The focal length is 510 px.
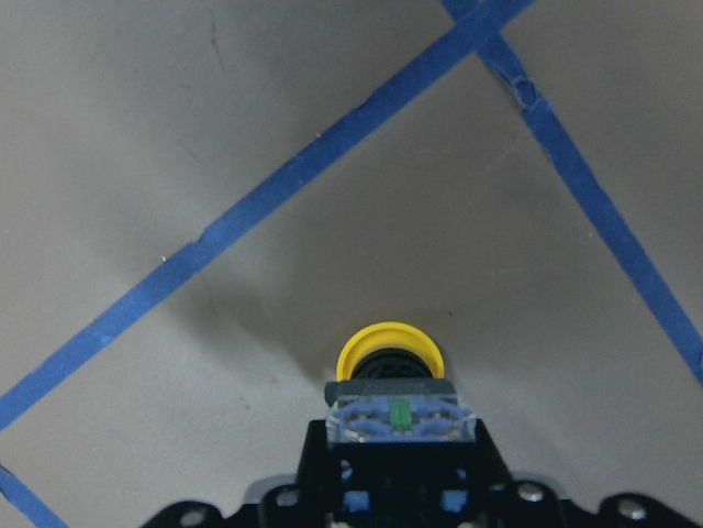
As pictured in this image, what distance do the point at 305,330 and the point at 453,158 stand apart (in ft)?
0.270

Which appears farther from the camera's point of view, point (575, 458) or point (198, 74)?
point (575, 458)

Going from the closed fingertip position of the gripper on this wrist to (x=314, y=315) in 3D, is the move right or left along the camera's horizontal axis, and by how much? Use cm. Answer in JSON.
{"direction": "left", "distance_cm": 2.7}

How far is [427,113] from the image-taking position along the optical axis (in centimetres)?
17.6

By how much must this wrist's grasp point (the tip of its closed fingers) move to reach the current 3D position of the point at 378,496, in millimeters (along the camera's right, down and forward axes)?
(-7, -2, -38)

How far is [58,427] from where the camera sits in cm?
19.6

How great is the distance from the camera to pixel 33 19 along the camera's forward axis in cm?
16.6

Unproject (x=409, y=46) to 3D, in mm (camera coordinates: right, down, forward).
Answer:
(18, -74, 172)

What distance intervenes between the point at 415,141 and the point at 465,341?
0.252 feet

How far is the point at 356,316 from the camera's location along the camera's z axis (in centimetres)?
19.0

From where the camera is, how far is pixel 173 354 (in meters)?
0.191

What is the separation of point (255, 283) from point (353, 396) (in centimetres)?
6.3

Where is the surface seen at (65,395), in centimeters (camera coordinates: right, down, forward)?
(-11.0, 4.9, 19.3)

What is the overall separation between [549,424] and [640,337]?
0.048 metres

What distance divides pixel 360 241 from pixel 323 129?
0.041 m

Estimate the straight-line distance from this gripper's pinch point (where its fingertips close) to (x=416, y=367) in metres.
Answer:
0.027

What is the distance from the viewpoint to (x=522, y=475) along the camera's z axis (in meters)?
0.206

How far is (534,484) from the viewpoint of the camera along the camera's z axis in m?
0.113

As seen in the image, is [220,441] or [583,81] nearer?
[583,81]

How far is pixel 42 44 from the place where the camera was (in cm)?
16.8

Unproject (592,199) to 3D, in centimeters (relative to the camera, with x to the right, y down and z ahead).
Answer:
(8.6, -2.4, 18.4)

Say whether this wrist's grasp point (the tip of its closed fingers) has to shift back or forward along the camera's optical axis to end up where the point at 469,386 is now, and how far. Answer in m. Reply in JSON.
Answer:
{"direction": "forward", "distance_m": 0.037}

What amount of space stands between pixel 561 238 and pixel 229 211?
121mm

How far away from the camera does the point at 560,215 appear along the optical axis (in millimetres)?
185
